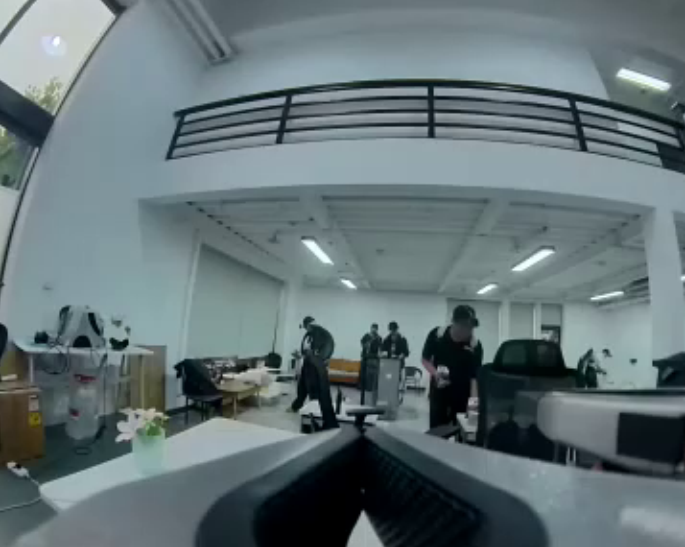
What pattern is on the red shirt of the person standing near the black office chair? The shirt is black, not red
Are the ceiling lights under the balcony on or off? They are on
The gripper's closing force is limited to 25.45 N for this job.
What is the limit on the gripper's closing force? 25.45 N
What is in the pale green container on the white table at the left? Flowers
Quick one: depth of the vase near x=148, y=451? 0.49 m
